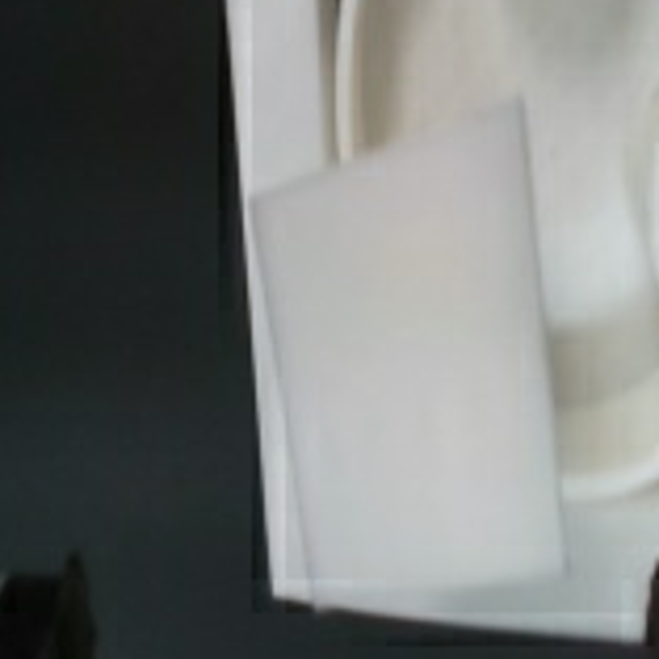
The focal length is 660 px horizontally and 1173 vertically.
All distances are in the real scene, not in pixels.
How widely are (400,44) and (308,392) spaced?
84 millimetres

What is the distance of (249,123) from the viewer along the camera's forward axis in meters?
0.148

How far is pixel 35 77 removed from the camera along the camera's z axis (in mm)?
187

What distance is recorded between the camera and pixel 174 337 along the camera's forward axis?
19.8 centimetres

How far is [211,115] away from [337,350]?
105 mm

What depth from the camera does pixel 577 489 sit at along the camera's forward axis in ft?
0.512

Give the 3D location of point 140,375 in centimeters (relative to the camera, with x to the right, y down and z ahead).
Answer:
(-5.8, 0.8, 20.3)

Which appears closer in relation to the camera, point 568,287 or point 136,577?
point 568,287

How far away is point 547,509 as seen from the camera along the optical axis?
0.087m

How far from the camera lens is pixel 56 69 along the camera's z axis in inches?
7.29

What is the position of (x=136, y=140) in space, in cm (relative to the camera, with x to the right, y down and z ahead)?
(-5.5, -3.0, 18.6)

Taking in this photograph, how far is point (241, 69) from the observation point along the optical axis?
0.145 meters

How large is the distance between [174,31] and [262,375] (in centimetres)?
5.9

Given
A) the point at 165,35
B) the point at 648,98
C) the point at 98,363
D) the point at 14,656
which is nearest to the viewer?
the point at 14,656

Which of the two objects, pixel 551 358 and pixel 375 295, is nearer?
pixel 375 295

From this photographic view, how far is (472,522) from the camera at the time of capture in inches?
3.51

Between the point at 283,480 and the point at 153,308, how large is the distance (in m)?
0.056

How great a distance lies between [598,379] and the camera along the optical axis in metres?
0.166

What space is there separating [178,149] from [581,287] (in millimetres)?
109

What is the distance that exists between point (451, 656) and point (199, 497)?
82 millimetres

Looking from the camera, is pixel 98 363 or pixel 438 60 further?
pixel 98 363

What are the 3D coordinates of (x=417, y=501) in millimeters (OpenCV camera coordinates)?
(12, 13, 90)

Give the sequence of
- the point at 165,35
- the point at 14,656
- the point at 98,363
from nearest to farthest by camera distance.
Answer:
the point at 14,656
the point at 165,35
the point at 98,363
